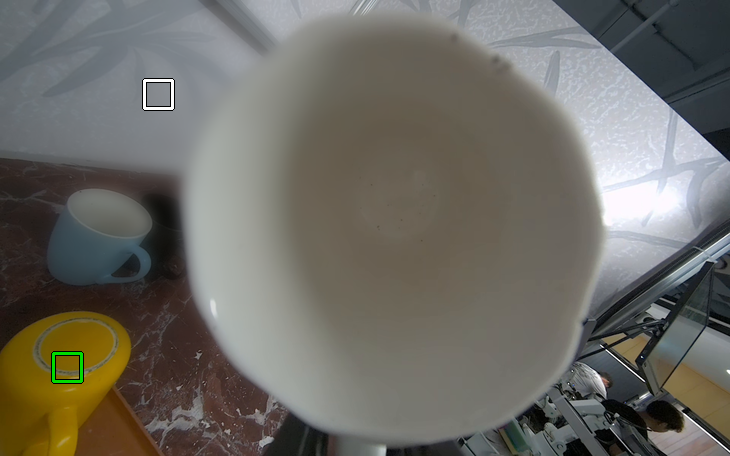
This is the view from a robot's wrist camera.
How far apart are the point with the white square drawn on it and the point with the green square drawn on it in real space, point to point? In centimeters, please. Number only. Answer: 51
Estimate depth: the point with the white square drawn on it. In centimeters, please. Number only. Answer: 53
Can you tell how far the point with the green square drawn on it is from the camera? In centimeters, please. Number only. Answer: 21
